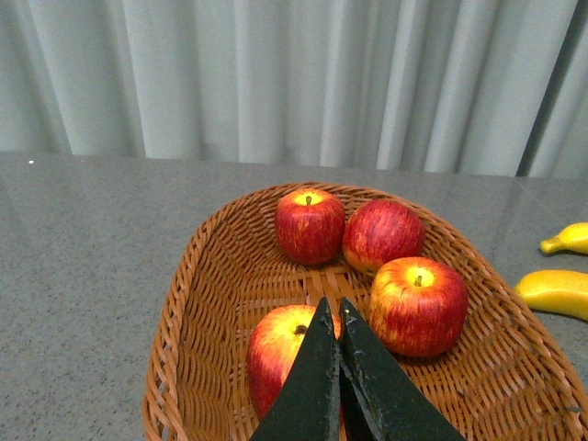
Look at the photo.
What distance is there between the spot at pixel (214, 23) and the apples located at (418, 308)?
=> Looks like 21.0 inches.
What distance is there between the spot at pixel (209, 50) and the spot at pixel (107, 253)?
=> Looks like 14.7 inches.
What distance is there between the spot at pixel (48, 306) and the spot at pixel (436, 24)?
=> Looks like 24.4 inches.
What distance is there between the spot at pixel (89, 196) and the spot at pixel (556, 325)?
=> Looks like 22.7 inches.
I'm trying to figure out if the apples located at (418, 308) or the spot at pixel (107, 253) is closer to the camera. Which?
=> The apples located at (418, 308), it seems.
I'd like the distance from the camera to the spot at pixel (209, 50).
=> It's 23.3 inches away.
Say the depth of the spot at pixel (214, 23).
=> Around 22.3 inches.
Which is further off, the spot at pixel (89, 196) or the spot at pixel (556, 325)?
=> That's the spot at pixel (89, 196).
